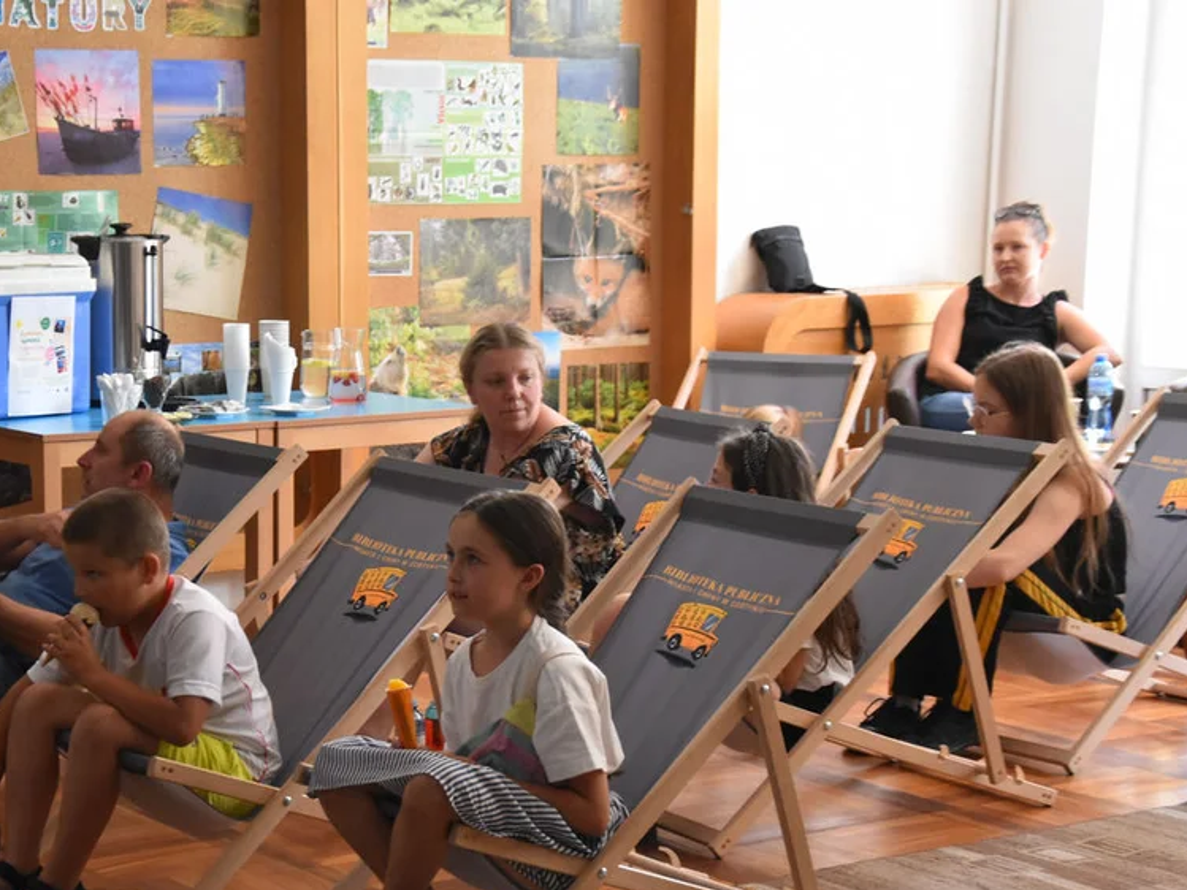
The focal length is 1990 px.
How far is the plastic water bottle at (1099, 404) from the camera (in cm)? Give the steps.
Opposite edges: (1101, 353), (1098, 444)
Real span ≈ 32.6 cm
Span in the image = sqrt((1101 - 1098)^2 + (444 - 353)^2) = 91 px
Distance = focal length * real span / span in the image = 1990 * 32.6 / 91 = 712.9 cm
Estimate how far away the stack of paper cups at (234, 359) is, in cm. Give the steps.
Opposite edges: (237, 322), (237, 404)
Real span ≈ 26.7 cm
Span in the image = 404 - 322 = 82 px
Distance = focal length * real span / span in the image = 1990 * 26.7 / 82 = 648.0 cm
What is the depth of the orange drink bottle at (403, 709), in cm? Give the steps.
Opposite edges: (397, 678), (407, 748)
Real span ≈ 12.9 cm
Span in the image = sqrt((407 - 397)^2 + (748 - 678)^2) = 71 px
Distance = focal length * real span / span in the image = 1990 * 12.9 / 71 = 361.6 cm
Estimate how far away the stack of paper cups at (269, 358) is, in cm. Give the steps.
Opposite edges: (276, 319), (278, 404)
Real span ≈ 27.0 cm
Span in the image = sqrt((278 - 276)^2 + (404 - 319)^2) = 85 px
Distance = focal length * real span / span in the image = 1990 * 27.0 / 85 = 632.1 cm
